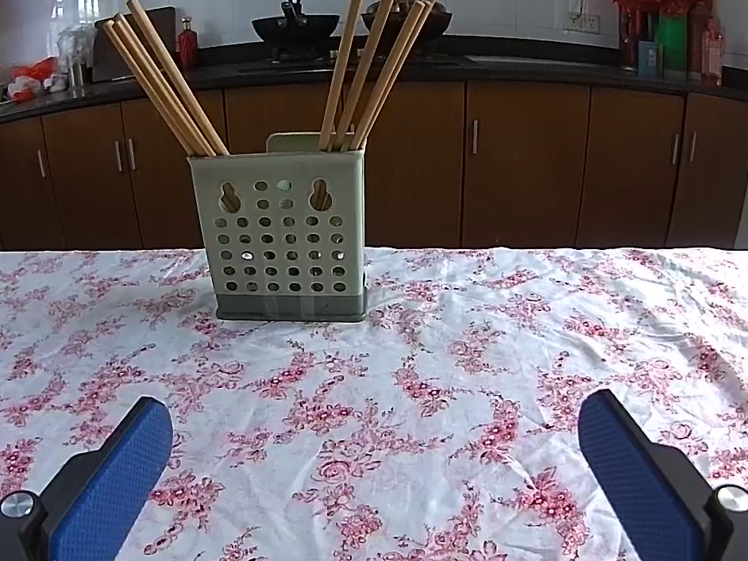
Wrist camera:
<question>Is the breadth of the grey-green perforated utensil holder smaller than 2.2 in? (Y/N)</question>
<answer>N.</answer>
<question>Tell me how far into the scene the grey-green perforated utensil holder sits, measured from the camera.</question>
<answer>14.6 in.</answer>
